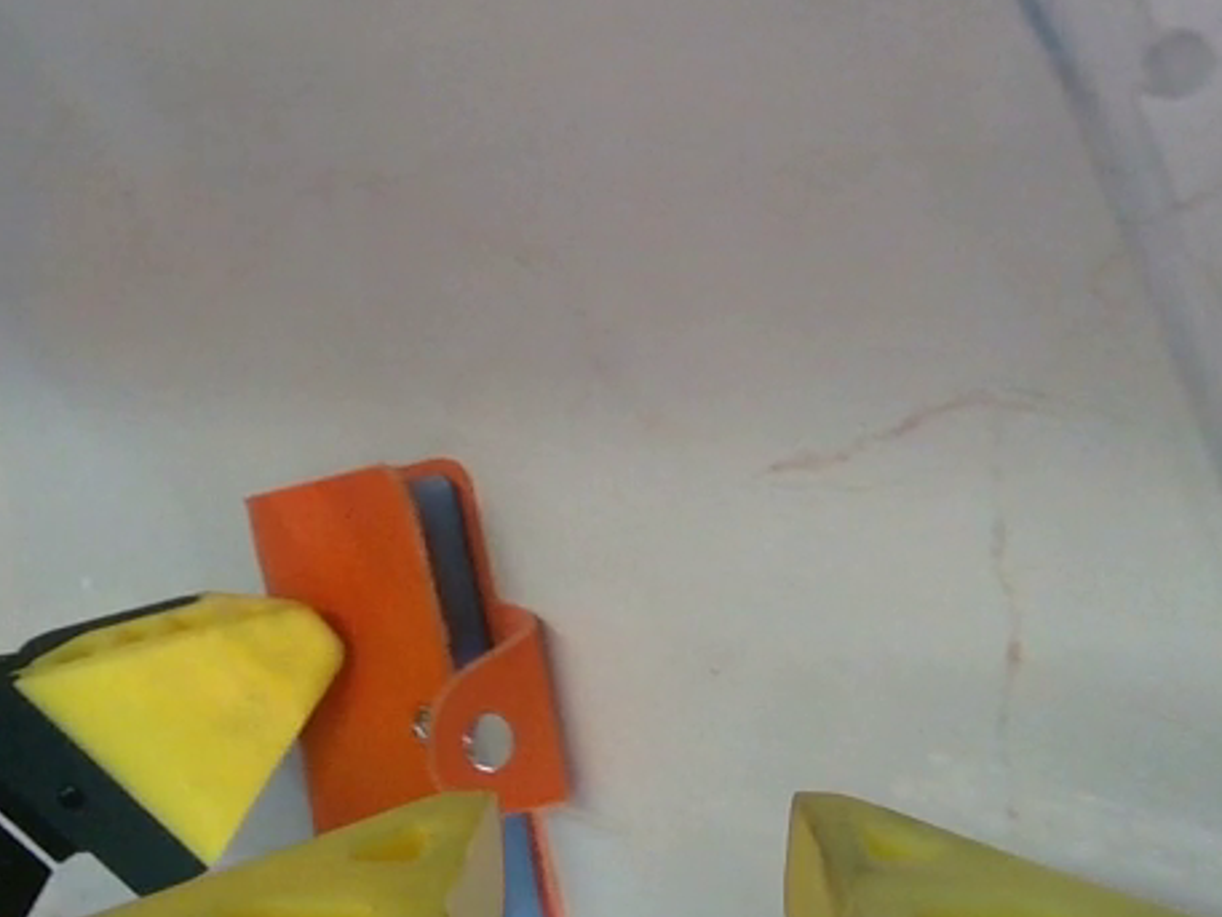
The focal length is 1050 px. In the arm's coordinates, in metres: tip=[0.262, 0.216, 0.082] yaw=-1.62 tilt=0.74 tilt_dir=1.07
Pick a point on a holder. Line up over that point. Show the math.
Holder: pixel (381, 613)
Where the gripper would land: (960, 640)
Offset right in the image ≈ -0.111 m
Offset up in the image ≈ -0.014 m (measured parallel to the ground, though from here the point appears above the landing spot)
Image right, in the arm's axes = (cos(yaw), sin(yaw)) = (cos(-1.62), sin(-1.62)) = (-0.049, -0.999)
Image up, in the arm's axes = (-sin(yaw), cos(yaw)) = (0.999, -0.049)
Move = offset right × image right + offset up × image up = -0.111 × (-0.049, -0.999) + (-0.014) × (0.999, -0.049) = (-0.009, 0.112) m
Goal = tip + move = (0.262, 0.216) + (-0.009, 0.112) = (0.253, 0.328) m
Length of the move = √((-0.009)² + 0.112²) = 0.112 m
Lined up before the move (within 0.02 m)? 0.112 ≥ 0.02, so no
